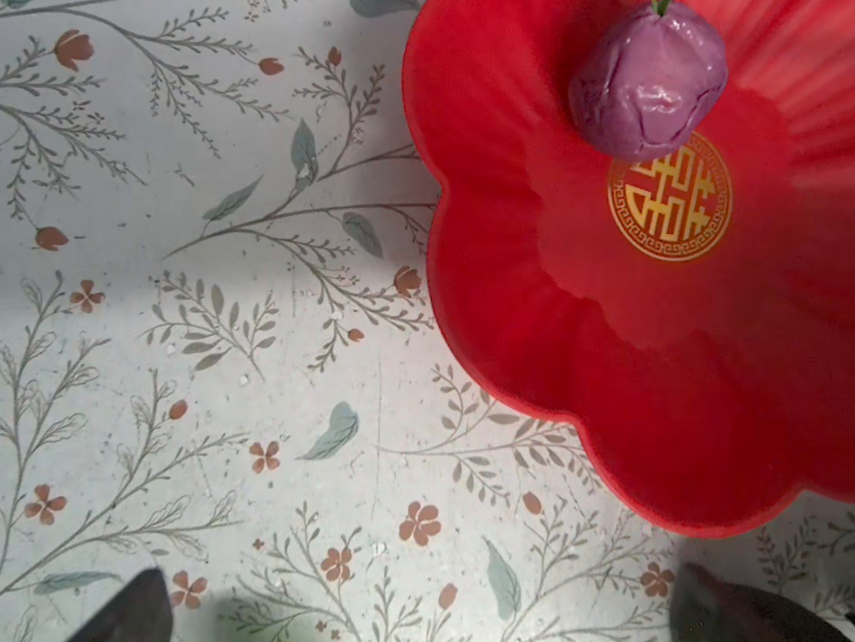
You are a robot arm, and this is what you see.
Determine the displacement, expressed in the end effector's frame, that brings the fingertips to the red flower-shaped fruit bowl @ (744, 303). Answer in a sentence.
It's 151 mm to the right, 34 mm down and 159 mm forward in the gripper's frame.

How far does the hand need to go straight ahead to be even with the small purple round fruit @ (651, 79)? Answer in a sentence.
The axial distance from the jaws to the small purple round fruit @ (651, 79) is 151 mm.

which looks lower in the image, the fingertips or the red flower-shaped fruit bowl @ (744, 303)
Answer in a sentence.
The fingertips are lower in the image.

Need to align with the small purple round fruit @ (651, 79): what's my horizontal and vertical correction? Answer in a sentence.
To face the small purple round fruit @ (651, 79) head-on, the hand should translate 88 mm to the right and 58 mm up.

